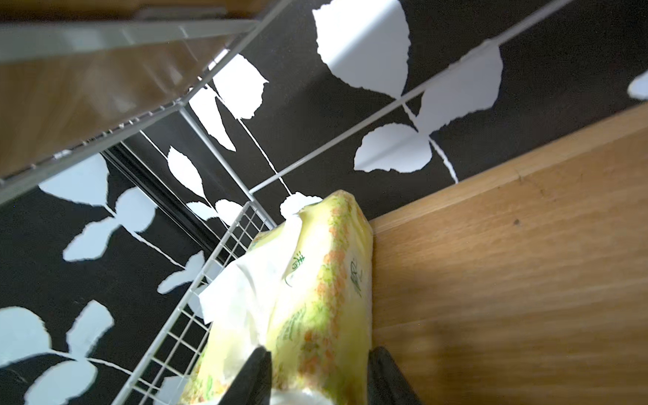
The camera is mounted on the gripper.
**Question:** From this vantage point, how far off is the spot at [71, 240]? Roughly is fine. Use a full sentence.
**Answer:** The spot at [71, 240] appears at a camera distance of 41 cm.

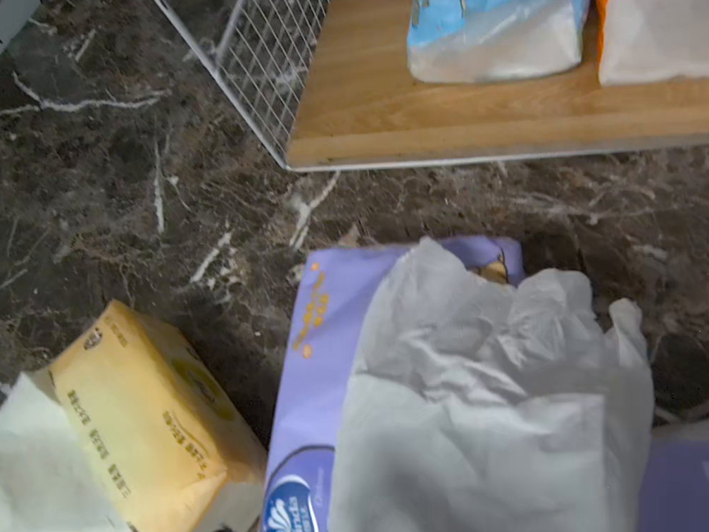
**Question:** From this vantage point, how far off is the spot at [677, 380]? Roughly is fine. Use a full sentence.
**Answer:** The spot at [677, 380] appears at a camera distance of 19 cm.

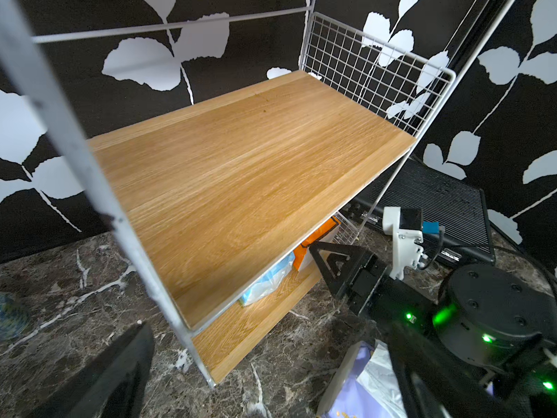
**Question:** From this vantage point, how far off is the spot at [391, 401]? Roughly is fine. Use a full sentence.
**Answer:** The spot at [391, 401] appears at a camera distance of 27 cm.

